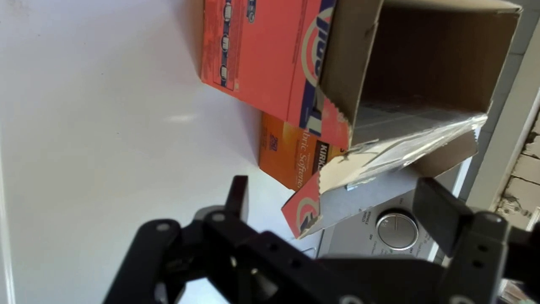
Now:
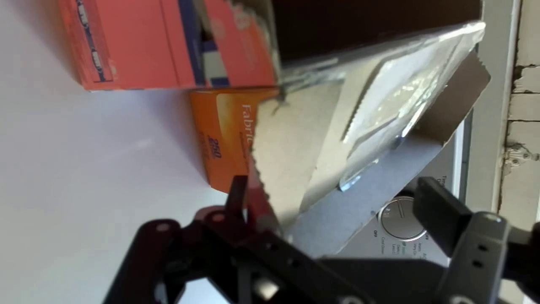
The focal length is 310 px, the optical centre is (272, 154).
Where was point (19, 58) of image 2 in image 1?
[171, 56]
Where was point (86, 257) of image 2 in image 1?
[170, 195]
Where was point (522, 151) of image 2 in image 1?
[515, 205]
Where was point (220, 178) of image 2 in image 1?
[269, 164]
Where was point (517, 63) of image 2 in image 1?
[533, 130]
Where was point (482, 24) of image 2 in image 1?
[485, 117]
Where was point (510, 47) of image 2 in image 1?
[530, 116]
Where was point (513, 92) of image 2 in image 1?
[522, 153]
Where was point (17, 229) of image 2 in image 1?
[139, 166]
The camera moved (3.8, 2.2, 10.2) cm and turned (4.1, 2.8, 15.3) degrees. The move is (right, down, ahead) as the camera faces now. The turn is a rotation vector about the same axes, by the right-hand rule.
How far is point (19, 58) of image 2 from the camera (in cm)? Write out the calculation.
In image 1: (171, 56)
Lens distortion: small
Corrected for the turn = (171, 56) rotated by (-4.1, -2.8, -15.3) degrees = (136, 110)
Parallax in x = 136 − 19 = 117 px
Pixels from centre = 136 − 272 = -136 px
Depth = (focal length × move right − pixels from centre × move ahead) / parallax = (310 × 3.8 − (-136) × 10.2) / 117 = (1178 − (-1387.2)) / 117 = 2565.2 / 117 = 21.9 cm
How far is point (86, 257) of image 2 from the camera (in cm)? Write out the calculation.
In image 1: (170, 195)
Lens distortion: small
Corrected for the turn = (170, 195) rotated by (-4.1, -2.8, -15.3) degrees = (169, 247)
Parallax in x = 169 − 86 = 83 px
Pixels from centre = 169 − 272 = -103 px
Depth = (focal length × move right − pixels from centre × move ahead) / parallax = (310 × 3.8 − (-103) × 10.2) / 83 = (1178 − (-1050.6)) / 83 = 2228.6 / 83 = 26.9 cm
